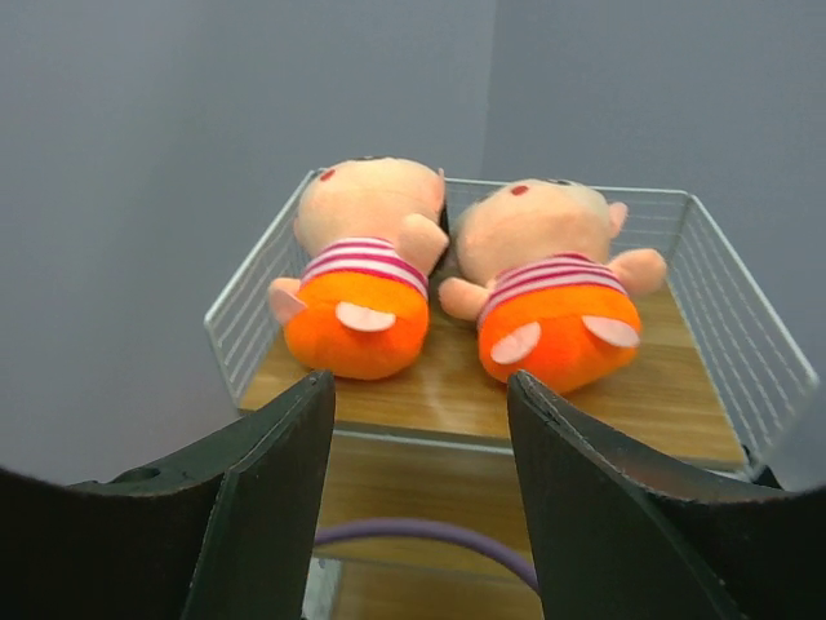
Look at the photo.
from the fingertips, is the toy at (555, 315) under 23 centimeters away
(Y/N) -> Y
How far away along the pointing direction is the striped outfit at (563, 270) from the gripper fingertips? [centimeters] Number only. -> 12.7
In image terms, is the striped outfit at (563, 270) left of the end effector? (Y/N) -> N
